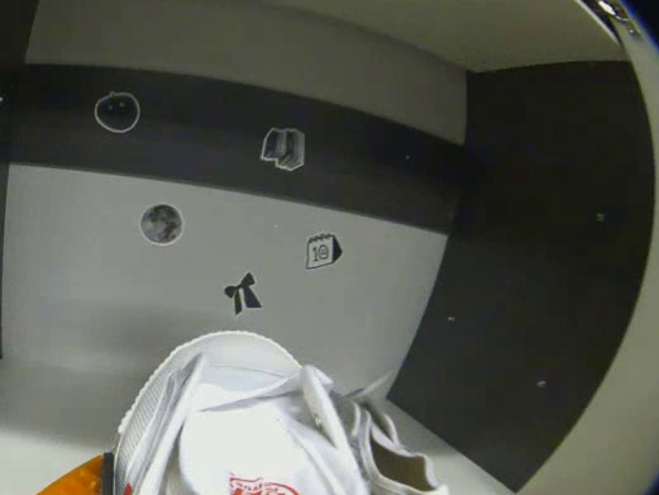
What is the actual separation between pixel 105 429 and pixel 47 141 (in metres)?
0.248

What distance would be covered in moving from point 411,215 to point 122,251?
0.813 feet

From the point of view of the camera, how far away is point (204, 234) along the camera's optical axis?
0.974 ft

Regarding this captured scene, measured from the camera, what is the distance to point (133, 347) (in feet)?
0.980

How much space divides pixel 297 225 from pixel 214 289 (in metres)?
0.088

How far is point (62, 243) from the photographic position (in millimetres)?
258

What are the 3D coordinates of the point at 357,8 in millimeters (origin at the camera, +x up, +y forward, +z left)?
(216, 283, -51)

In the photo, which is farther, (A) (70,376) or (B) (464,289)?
(B) (464,289)

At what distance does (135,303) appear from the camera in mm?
291

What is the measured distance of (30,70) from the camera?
218 mm

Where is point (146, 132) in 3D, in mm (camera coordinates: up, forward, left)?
(99, 262, 125)

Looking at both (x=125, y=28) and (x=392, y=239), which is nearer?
(x=125, y=28)

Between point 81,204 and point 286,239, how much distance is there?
163mm

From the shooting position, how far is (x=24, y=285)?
25.2 centimetres

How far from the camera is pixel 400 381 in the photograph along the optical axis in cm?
39.9

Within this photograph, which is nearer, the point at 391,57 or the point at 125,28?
the point at 125,28

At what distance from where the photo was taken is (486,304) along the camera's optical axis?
336 mm

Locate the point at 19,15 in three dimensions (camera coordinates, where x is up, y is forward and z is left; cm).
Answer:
(20.6, 18.6, 19.1)

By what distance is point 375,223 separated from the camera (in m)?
0.347

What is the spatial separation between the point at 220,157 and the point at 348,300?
6.82 inches

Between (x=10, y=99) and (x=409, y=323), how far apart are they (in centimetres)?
40.9
